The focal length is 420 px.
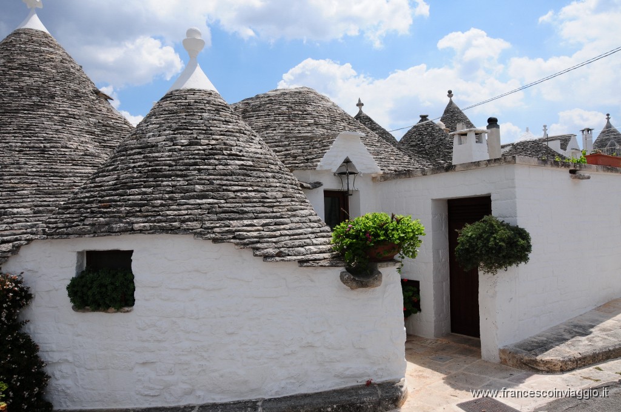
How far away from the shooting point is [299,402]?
5.39 m

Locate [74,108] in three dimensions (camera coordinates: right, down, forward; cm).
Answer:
(-528, -219, 952)

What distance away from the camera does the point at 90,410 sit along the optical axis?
5.65 m

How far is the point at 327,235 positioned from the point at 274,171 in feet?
4.87

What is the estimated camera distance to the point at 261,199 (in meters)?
6.19

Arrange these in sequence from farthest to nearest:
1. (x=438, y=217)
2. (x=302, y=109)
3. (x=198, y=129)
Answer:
(x=302, y=109) > (x=438, y=217) > (x=198, y=129)

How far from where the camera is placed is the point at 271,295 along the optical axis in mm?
5586

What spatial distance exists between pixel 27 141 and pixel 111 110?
2.60 metres

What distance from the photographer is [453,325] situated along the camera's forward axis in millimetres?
8406

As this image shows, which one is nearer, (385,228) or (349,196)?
(385,228)

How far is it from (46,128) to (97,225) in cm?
431

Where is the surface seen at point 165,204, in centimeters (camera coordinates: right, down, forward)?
(-197, -2, 577)

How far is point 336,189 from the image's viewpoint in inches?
352

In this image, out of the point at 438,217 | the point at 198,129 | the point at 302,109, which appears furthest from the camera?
the point at 302,109

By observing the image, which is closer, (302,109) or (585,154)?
(585,154)

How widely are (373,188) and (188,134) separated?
4276 mm

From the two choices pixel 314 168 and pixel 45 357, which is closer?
pixel 45 357

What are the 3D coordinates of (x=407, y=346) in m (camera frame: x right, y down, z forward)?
(1.79, 2.59, 7.85)

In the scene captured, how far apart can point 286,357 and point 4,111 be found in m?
7.81

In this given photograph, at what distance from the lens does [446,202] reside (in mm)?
8352

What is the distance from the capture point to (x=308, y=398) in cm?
546

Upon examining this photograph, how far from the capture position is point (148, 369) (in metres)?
5.53

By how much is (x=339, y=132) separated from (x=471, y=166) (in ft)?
10.3
